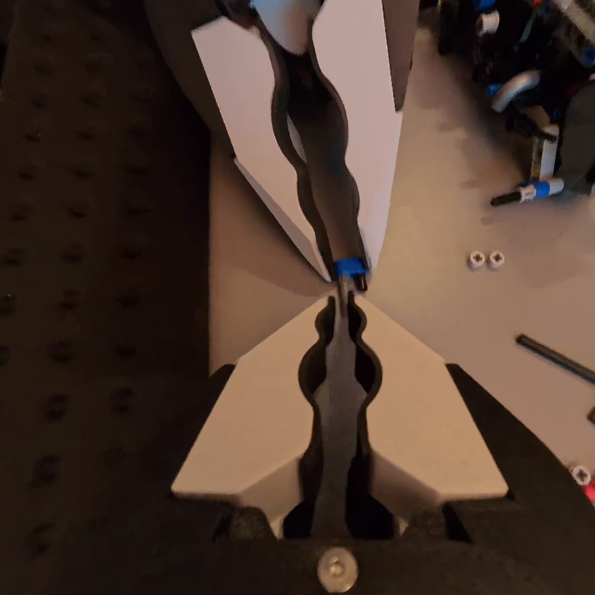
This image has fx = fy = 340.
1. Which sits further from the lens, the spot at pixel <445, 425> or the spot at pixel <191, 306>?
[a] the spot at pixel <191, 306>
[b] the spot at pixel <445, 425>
[a]
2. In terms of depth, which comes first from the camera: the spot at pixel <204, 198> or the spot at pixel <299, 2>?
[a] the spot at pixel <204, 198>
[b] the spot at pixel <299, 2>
[b]
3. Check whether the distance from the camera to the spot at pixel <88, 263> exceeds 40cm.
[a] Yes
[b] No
[b]
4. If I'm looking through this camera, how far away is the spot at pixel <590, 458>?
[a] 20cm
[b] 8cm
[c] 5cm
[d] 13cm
[d]
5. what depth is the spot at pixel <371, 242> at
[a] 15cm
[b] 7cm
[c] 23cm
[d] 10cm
[a]
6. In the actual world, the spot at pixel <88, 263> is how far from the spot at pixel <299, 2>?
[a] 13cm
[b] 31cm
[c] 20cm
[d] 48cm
[a]
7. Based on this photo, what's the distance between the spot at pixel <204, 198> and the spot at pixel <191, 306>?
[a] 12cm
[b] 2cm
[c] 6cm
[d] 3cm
[c]
